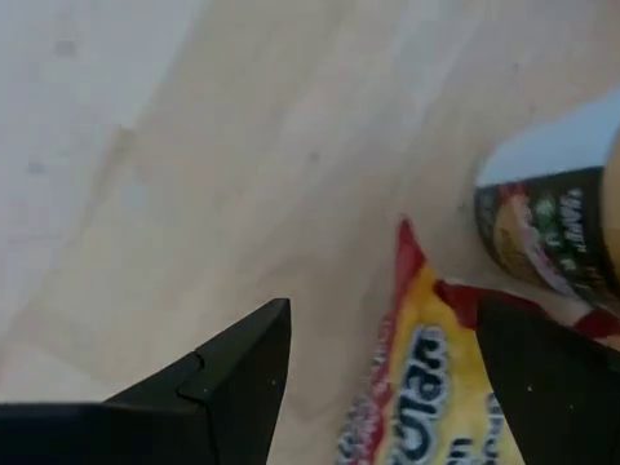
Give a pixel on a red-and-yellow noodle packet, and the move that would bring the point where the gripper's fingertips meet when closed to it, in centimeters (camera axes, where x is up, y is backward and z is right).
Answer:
[423, 386], offset (-2.8, -1.8, 1.6)

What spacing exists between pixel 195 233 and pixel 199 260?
0.010 m

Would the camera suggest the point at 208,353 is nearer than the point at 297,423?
Yes

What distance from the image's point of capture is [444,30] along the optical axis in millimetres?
156

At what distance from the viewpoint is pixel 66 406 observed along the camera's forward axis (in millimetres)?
38

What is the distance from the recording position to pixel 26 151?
163mm

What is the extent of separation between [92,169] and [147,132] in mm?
25

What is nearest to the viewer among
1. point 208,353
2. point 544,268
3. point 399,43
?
point 208,353

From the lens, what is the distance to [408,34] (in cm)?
15.6

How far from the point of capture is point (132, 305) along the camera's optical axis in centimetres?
16.4

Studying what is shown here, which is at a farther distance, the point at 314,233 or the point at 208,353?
the point at 314,233

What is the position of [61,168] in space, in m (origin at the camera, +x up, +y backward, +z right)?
(0.024, -0.163, -0.092)

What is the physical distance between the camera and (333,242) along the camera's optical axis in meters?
0.160

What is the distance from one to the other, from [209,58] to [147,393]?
13.2 centimetres

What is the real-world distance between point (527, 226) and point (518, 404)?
0.050 m

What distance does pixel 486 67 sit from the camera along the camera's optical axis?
0.156 meters

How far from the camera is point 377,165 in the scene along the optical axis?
15.9cm

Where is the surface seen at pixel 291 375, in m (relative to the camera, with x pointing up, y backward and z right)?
(-0.055, -0.163, -0.007)
